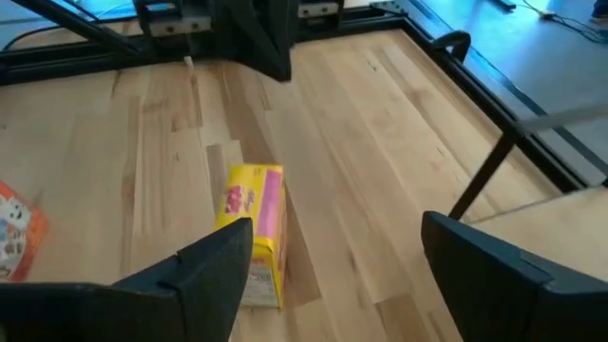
**Question:** What's the depth to the orange cardboard cereal box at (24, 224)?
**Answer:** 30.3 cm

**Question:** what's the side-to-side gap from the fingers to the yellow box at (254, 190)
**Answer:** 5.0 cm left

**Question:** Is the orange cardboard cereal box at (24, 224) to your left, gripper-wise?
**Answer:** yes

**Question:** Need the vertical delta between the gripper's pointing axis and the orange cardboard cereal box at (24, 224) in gripper coordinates.
**Answer:** 10.0 cm down

**Question:** What is the projected distance from the fingertips to the yellow box at (254, 190) along the approach direction?
**Answer:** 10.4 cm

